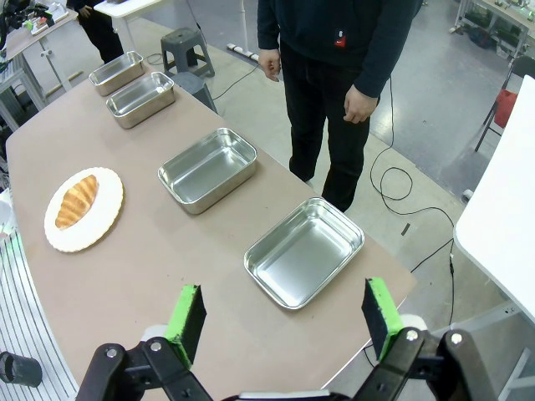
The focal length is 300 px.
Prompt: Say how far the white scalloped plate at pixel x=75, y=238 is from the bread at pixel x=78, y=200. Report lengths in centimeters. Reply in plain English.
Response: A straight line from the white scalloped plate at pixel x=75, y=238 to the bread at pixel x=78, y=200 would be 8.6 centimeters long.

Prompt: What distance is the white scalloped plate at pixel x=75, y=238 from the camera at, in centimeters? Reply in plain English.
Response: The distance between the lens and the white scalloped plate at pixel x=75, y=238 is 55.6 centimeters.

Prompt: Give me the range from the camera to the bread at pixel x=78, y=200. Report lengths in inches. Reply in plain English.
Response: Looking through the camera, the bread at pixel x=78, y=200 is about 22.8 inches away.

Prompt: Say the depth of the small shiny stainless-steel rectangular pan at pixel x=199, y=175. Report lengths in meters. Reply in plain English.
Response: The small shiny stainless-steel rectangular pan at pixel x=199, y=175 lies at roughly 0.636 meters from the camera.

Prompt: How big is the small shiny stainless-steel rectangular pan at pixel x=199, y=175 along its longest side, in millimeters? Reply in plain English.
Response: In the real world, the longest dimension of the small shiny stainless-steel rectangular pan at pixel x=199, y=175 is about 191 millimeters.

